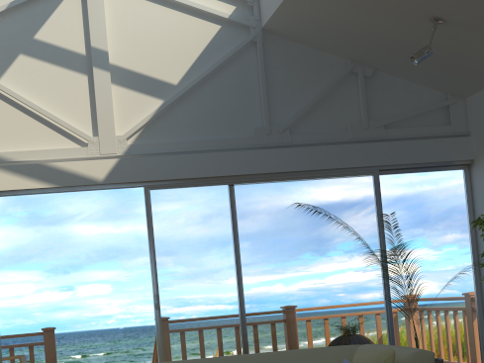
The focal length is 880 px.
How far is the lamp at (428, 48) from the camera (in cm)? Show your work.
Endpoints: (440, 18), (415, 65)
Actual size ~ 39.4 cm
Apparent size = sqrt((440 - 415)**2 + (65 - 18)**2) = 53 px
Depth = focal length * actual size / apparent size = 880 * 39.4 / 53 = 654.2 cm
